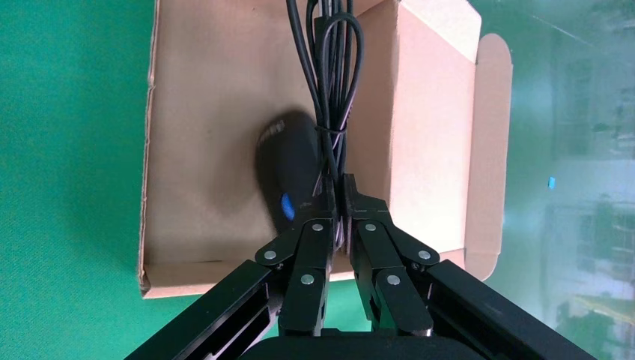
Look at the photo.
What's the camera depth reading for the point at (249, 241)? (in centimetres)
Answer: The range from the camera to the point at (249, 241) is 25.9 cm.
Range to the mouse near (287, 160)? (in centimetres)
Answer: The camera is separated from the mouse near (287, 160) by 27.1 cm.
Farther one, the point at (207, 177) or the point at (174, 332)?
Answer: Seen from the camera, of the point at (207, 177) and the point at (174, 332) the further one is the point at (207, 177).
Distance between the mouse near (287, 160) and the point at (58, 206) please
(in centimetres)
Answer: The Euclidean distance from the mouse near (287, 160) to the point at (58, 206) measures 15.6 cm.
